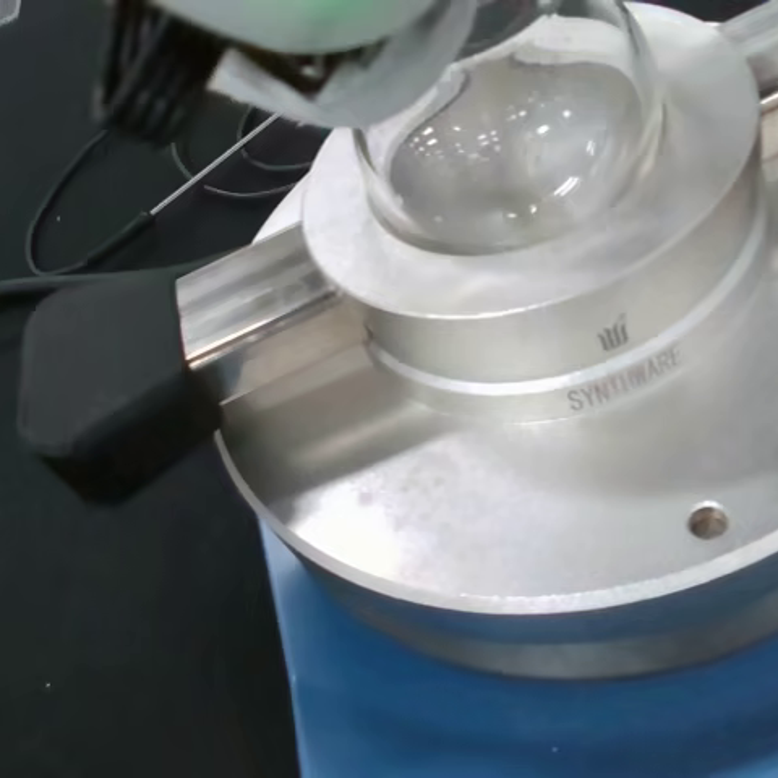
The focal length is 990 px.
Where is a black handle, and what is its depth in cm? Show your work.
Location: (115, 406)
Edge pixels: (17, 421), (185, 364)
Size in pixels = √((185 − 17)² + (421 − 364)²) = 177 px
Physical size ≈ 3.0 cm
Distance from the camera = focal length × physical size ÷ size in pixels = 990 × 3.0 ÷ 177 = 16.8 cm
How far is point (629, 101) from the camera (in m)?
0.150
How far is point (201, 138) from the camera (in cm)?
46.2
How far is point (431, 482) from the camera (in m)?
0.166
